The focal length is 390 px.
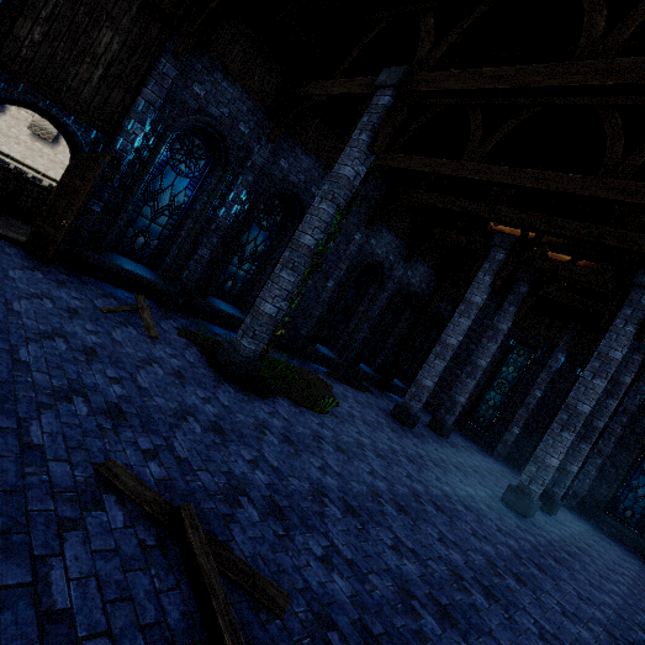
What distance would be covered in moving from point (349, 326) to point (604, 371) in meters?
8.07

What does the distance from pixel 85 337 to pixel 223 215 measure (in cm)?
565

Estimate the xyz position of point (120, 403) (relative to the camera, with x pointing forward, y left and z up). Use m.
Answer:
(4.65, 2.44, -0.96)

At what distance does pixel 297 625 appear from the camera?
3.24m

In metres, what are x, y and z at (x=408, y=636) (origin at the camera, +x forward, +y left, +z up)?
(3.93, -0.77, -2.87)

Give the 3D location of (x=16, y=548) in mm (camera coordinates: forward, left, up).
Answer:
(2430, 1912, -1396)

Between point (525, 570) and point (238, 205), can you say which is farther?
point (238, 205)

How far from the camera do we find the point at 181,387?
20.1 ft

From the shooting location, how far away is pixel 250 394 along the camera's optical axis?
7760 millimetres

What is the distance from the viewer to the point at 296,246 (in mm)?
7878

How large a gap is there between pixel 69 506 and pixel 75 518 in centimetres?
12

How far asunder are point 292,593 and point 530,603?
180 inches

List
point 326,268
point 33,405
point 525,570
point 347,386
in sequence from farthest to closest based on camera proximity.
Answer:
point 347,386, point 326,268, point 525,570, point 33,405

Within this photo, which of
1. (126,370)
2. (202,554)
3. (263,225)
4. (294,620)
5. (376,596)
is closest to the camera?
(202,554)

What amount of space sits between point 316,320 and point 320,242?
6.73 metres

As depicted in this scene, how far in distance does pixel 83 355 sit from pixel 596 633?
28.2 feet

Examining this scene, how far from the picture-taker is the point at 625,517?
54.0 ft

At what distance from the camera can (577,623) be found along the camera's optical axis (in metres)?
6.58

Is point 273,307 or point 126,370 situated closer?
point 126,370

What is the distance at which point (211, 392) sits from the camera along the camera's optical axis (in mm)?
6638

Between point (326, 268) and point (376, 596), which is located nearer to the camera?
point (376, 596)

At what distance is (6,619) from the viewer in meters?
2.08

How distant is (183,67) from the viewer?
8321 mm
